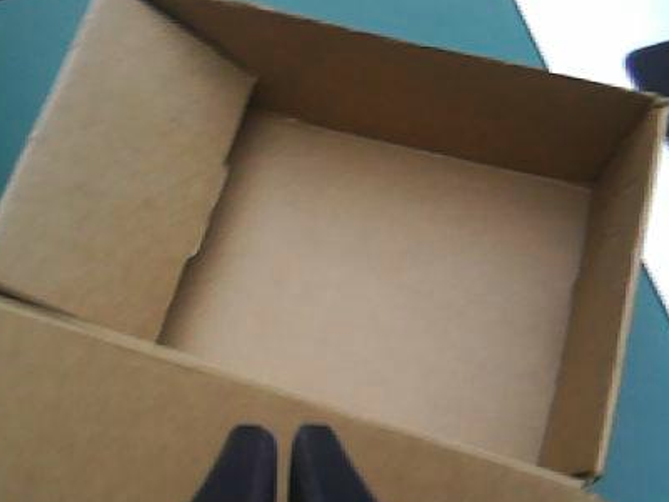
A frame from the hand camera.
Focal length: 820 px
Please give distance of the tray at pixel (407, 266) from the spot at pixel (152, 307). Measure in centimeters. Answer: 14.6
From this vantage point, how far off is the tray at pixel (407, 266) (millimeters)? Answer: 474
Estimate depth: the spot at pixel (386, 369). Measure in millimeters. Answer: 451
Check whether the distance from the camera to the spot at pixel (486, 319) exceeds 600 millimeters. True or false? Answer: False.
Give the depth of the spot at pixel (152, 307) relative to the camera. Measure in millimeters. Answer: 439
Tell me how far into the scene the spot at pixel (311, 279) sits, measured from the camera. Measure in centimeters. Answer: 47.3
